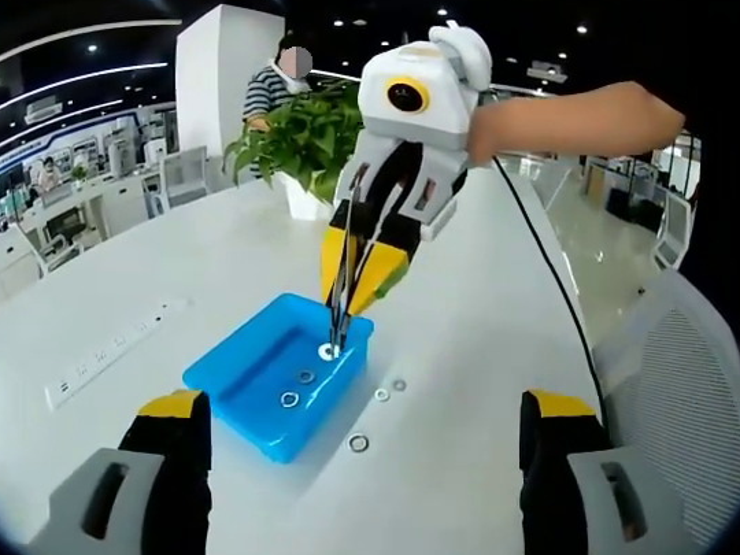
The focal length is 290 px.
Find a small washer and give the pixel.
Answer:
[329,350]

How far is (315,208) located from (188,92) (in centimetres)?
330.6

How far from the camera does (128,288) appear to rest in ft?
1.361

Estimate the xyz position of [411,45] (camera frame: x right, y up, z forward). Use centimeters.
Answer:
(2.8, 14.7, 13.9)

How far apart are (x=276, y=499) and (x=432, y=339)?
0.253 m

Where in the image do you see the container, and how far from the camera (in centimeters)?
(248, 395), 26.3 centimeters

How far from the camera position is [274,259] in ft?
1.715

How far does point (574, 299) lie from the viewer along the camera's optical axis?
0.410m

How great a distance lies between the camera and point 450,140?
0.170 metres

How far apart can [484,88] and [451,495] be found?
0.300 m

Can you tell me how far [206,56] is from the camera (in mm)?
2077

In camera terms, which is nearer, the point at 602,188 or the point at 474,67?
the point at 474,67

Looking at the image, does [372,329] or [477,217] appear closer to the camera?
[372,329]

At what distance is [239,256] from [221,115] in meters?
2.806

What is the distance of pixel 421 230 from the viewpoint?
17.4 centimetres

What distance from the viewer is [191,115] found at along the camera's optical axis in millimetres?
2527

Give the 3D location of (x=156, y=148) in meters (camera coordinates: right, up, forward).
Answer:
(-2.390, 1.420, 2.356)

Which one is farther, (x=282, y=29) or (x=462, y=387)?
(x=282, y=29)

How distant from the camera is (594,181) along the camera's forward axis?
3835 mm
